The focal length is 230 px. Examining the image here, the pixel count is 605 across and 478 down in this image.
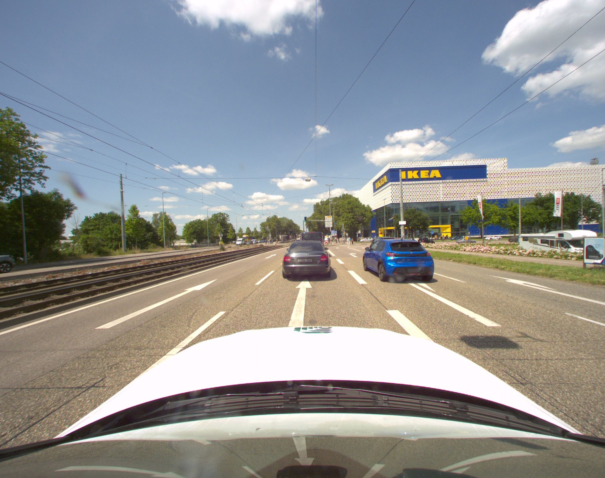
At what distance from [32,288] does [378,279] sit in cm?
1236

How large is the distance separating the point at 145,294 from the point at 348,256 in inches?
563

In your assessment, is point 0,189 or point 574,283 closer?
point 574,283

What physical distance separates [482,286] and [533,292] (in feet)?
3.61

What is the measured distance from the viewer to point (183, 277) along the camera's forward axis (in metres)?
9.72

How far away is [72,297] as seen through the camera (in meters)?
7.02

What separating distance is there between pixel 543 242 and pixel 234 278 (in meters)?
35.2

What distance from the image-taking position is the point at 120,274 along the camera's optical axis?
12.3 meters

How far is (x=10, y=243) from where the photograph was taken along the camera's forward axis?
21.9 metres

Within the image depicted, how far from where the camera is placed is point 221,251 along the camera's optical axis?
35.6 metres

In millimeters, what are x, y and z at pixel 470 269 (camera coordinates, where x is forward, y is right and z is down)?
(10158, 7479, 1349)

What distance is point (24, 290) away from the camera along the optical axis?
843 cm

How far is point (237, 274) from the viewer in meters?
10.2

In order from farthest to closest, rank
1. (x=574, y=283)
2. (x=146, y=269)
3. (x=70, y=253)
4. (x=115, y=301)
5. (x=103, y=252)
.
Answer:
(x=103, y=252)
(x=70, y=253)
(x=146, y=269)
(x=574, y=283)
(x=115, y=301)

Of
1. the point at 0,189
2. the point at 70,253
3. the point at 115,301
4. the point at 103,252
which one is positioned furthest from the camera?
the point at 103,252

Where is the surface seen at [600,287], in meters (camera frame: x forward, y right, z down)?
(6.31, 8.39, 1.35)

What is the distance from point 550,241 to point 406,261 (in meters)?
30.6

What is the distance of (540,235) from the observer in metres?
26.4

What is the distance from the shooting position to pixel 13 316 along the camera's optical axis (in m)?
5.60

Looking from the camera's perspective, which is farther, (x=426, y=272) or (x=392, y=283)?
(x=392, y=283)

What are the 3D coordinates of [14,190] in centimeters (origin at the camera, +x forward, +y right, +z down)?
(2242, -2651, -448)

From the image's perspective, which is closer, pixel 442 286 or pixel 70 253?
pixel 442 286

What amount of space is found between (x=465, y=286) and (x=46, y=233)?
36368mm
